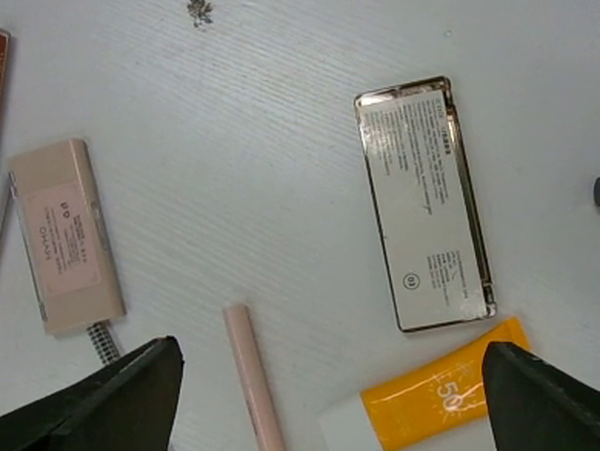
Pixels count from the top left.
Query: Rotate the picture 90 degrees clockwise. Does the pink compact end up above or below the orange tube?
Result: above
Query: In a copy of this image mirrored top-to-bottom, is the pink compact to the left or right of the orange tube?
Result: left
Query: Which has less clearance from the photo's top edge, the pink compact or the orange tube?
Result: the pink compact
